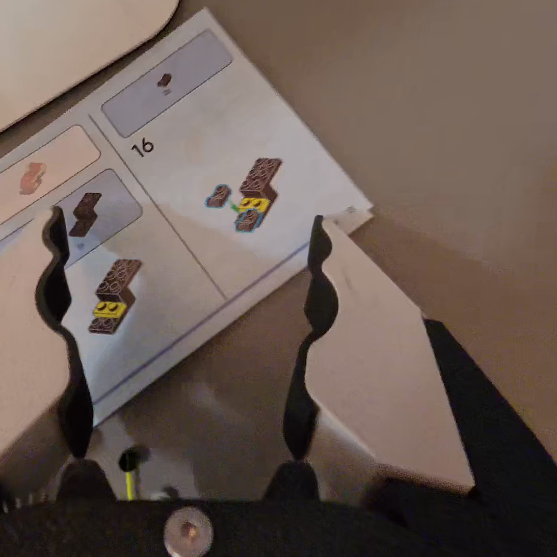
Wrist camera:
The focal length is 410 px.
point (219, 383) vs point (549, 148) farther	point (549, 148)
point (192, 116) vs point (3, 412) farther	point (192, 116)
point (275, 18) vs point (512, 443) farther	point (275, 18)
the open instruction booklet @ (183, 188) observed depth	15.1 cm
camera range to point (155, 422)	14.7 cm
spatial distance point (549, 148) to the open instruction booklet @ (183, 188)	14.1 cm
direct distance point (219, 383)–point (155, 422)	2.8 cm
